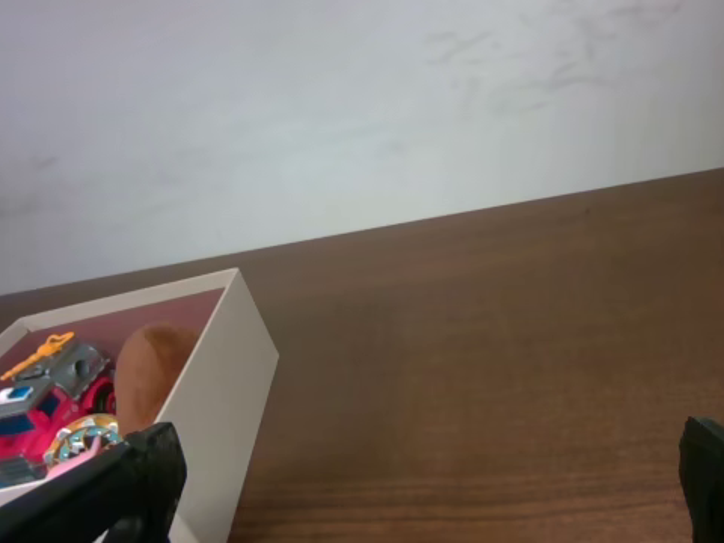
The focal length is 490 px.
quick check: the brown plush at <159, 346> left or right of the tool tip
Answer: left
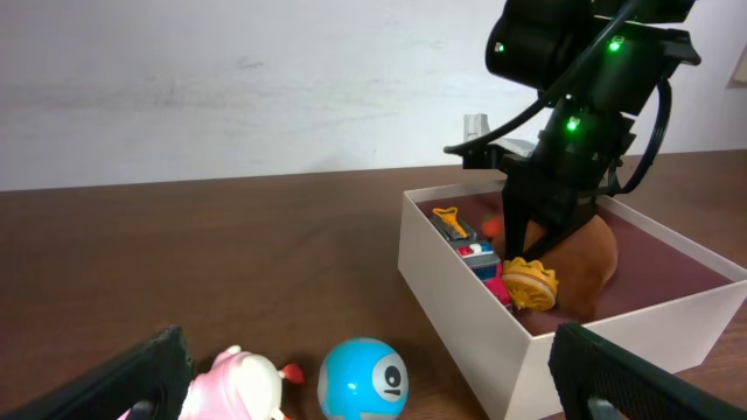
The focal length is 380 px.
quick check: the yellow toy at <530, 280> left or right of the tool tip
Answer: right
